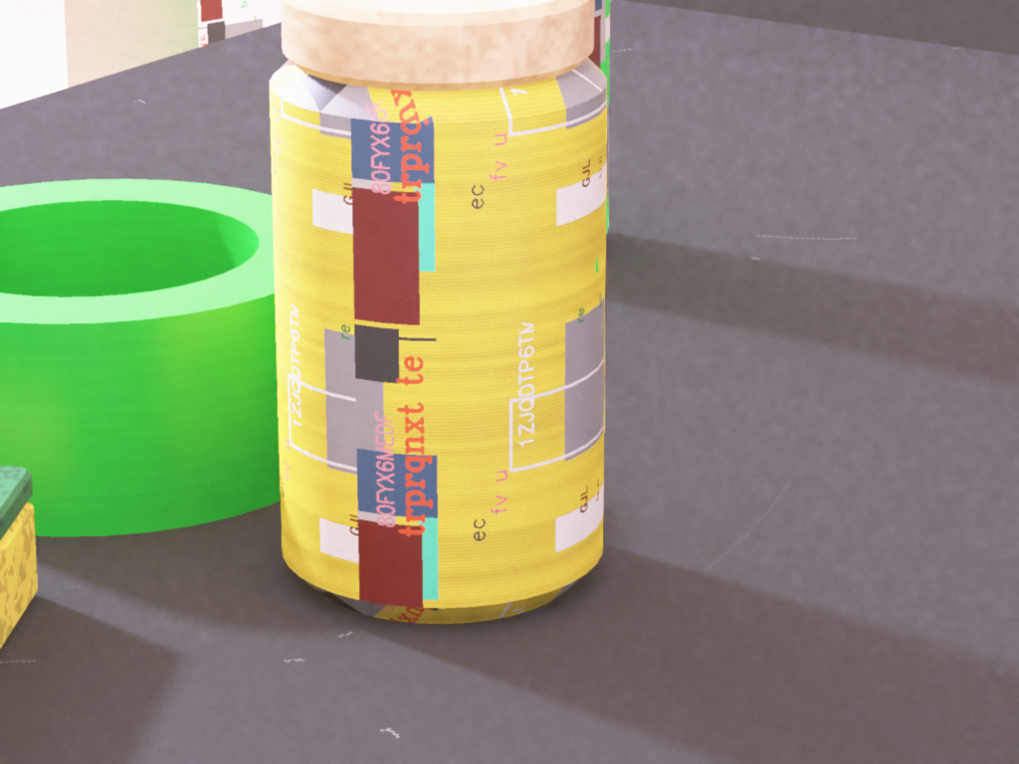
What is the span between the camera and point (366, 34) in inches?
23.91

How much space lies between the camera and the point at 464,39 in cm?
60.5

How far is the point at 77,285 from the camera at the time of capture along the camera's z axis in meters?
0.771

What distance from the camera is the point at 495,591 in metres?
0.641

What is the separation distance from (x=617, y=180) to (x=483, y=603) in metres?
0.337

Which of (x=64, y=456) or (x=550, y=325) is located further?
(x=64, y=456)

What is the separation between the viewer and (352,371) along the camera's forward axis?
2.061 ft

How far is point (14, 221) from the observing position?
2.492 ft

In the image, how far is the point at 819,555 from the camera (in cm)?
68.1

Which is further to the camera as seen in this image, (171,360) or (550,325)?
(171,360)

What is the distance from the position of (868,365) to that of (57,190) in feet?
0.665

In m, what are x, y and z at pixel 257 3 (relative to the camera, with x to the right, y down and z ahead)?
(-0.333, -0.501, 4.271)

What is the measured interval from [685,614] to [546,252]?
8.2cm

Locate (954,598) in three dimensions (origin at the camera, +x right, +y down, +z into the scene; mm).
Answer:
(91, 44, 660)

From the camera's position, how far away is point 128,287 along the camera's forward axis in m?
0.772

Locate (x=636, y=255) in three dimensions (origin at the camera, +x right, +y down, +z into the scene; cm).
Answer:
(3.5, -3.5, 88.7)

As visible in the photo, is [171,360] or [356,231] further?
[171,360]

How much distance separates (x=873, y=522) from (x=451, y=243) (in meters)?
0.135

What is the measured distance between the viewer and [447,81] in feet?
1.993

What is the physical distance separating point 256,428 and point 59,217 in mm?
95

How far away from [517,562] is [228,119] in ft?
1.360
